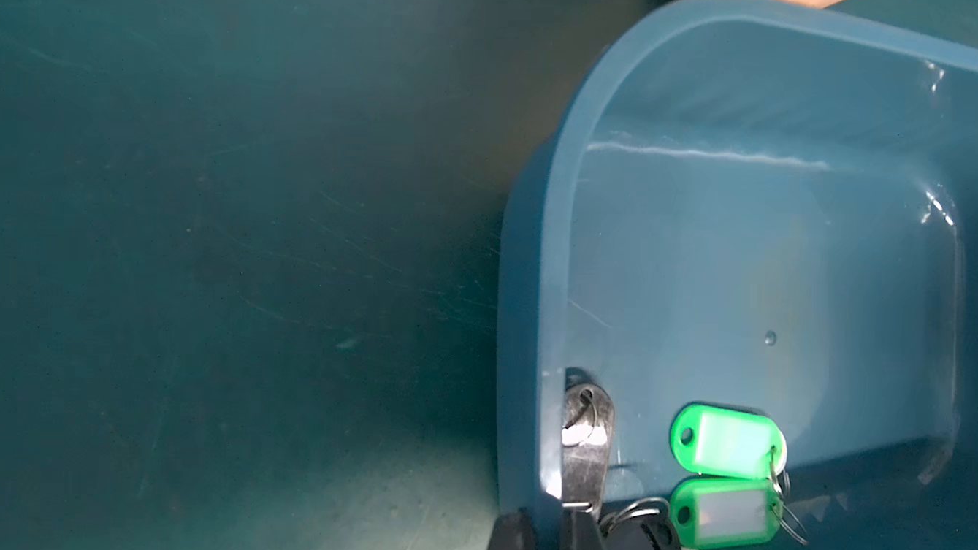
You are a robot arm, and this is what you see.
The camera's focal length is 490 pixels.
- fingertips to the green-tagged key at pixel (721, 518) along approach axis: 5.0 centimeters
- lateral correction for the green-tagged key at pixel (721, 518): right
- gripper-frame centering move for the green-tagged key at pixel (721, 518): right by 6.2 centimeters / down by 7.6 centimeters
